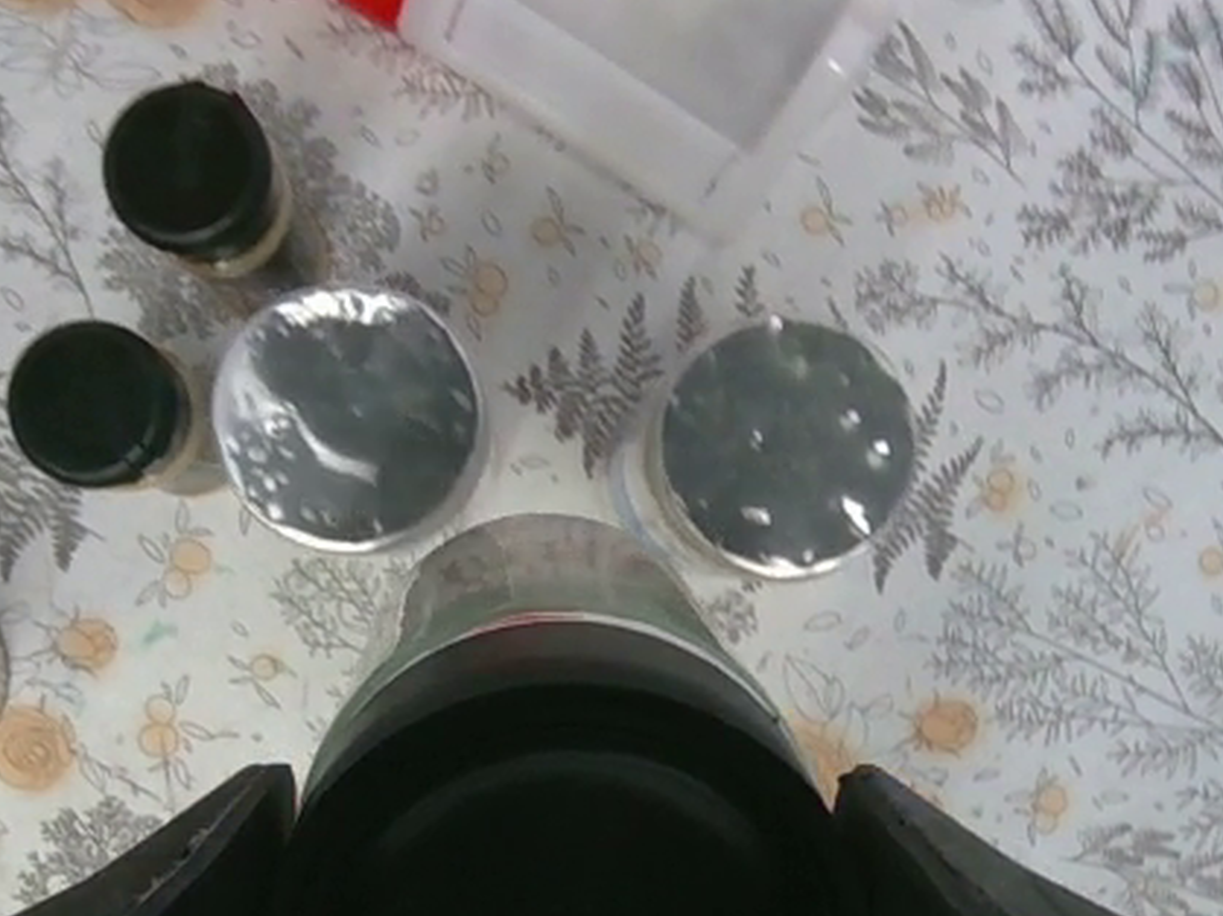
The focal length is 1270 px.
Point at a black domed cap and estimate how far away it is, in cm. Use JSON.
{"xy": [100, 401], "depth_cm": 30.5}
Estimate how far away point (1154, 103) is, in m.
0.419
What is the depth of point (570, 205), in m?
0.412
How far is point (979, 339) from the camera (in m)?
0.421
